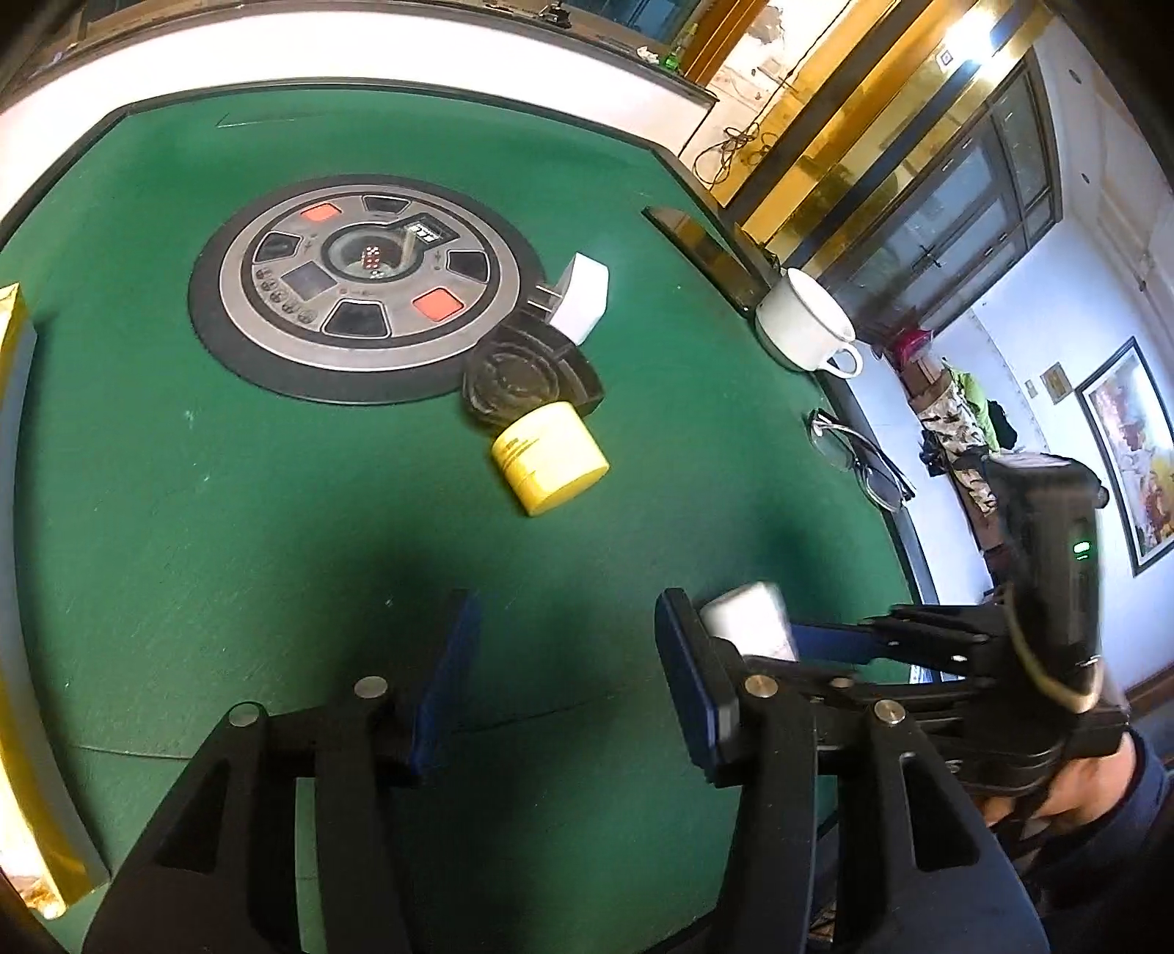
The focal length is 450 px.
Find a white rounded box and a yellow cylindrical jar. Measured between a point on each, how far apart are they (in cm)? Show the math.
White rounded box: at (584, 298), depth ≈ 22.7 cm
Yellow cylindrical jar: at (551, 459), depth ≈ 18.0 cm
Difference in the image plane ≈ 9.1 cm
Depth difference = 22.7 - 18.0 = 4.7 cm
Distance = √(difference in the image plane² + depth difference²) = √(9.1² + 4.7²) = 10.2 cm
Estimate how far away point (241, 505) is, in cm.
14.6
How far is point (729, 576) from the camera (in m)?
0.229
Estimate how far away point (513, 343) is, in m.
0.204
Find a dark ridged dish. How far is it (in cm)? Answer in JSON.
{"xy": [518, 375], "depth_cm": 19.7}
